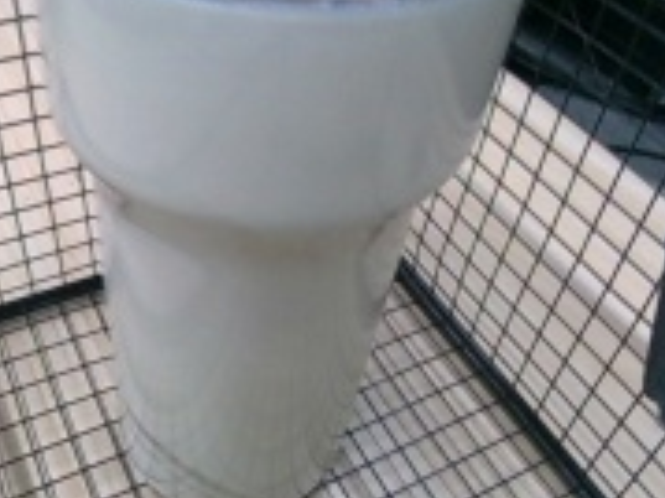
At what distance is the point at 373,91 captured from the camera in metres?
0.132

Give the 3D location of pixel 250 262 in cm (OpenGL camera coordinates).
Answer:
(-1.7, -0.3, -16.5)

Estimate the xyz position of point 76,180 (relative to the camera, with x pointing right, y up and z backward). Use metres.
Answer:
(-0.121, 0.032, -0.370)

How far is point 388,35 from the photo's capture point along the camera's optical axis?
0.125m

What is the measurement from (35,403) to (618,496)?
205mm

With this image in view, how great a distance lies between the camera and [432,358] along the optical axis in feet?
1.063

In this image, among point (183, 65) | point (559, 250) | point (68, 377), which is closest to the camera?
point (183, 65)

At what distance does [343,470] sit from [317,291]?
0.416 ft

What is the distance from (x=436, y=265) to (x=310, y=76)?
0.222m

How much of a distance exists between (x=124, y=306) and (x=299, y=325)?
0.046 metres

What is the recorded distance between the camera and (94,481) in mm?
270

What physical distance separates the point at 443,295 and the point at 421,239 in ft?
0.094

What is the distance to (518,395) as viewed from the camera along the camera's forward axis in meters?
0.311

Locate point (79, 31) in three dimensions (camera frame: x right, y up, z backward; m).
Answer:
(-0.043, 0.037, -0.132)

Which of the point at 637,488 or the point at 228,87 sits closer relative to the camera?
the point at 228,87

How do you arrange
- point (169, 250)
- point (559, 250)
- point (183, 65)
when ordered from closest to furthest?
1. point (183, 65)
2. point (169, 250)
3. point (559, 250)

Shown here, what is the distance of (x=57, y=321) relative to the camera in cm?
31.1

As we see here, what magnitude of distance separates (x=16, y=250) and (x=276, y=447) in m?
0.168

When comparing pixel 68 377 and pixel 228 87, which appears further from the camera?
pixel 68 377

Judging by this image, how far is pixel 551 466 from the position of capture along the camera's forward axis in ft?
0.991

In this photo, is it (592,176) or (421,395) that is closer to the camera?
(421,395)

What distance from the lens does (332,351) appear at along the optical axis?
20.4 cm

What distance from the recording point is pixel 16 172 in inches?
14.43
